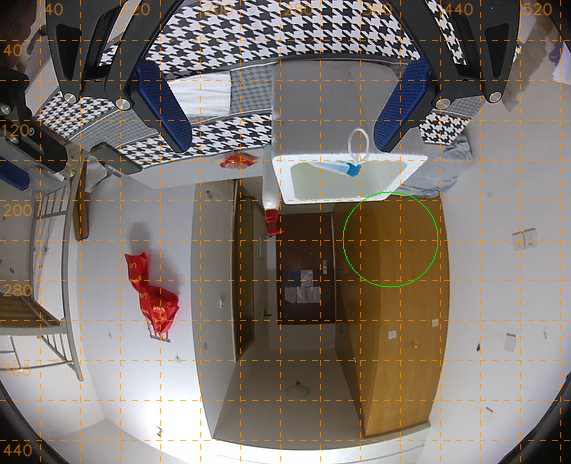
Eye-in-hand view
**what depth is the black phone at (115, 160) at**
0.439 m

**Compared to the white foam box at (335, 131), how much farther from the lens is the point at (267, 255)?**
3.723 m

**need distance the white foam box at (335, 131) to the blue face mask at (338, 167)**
0.049 m

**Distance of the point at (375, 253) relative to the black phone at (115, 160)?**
1.506 m

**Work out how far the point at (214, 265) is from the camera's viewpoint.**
1.741 m

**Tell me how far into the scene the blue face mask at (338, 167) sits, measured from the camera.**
0.251 m

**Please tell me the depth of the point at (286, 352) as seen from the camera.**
3.375 m

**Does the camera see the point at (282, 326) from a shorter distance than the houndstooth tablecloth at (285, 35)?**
No

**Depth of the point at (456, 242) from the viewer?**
1.170 m

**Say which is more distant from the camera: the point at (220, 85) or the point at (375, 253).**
The point at (375, 253)

